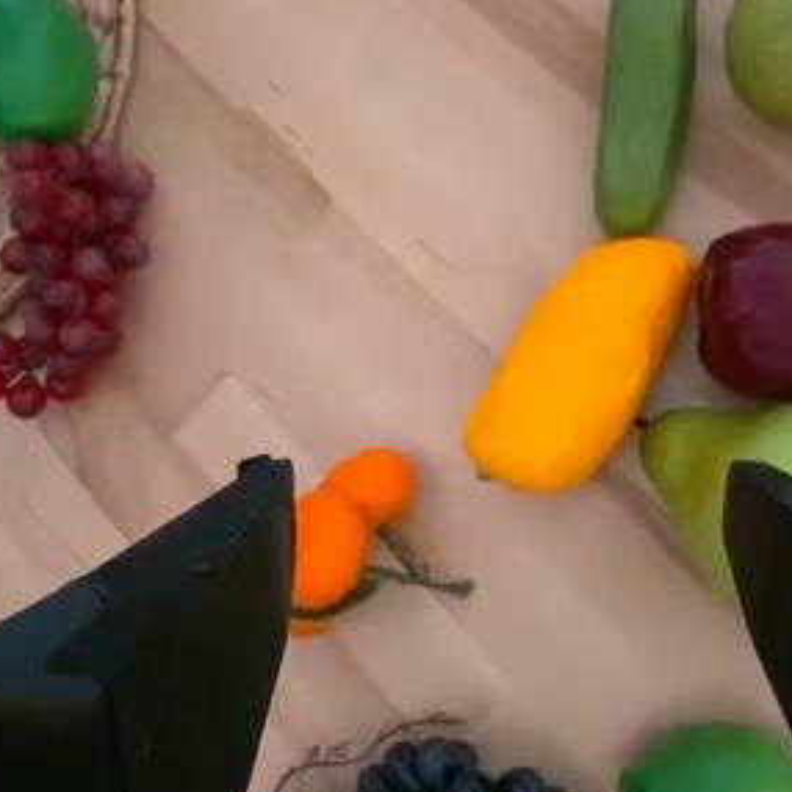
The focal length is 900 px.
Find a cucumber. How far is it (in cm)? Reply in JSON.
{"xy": [652, 20], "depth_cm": 36.9}
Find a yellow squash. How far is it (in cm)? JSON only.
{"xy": [552, 416], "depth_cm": 33.6}
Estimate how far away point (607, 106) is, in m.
0.372
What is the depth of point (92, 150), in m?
0.425
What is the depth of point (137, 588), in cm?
7.1
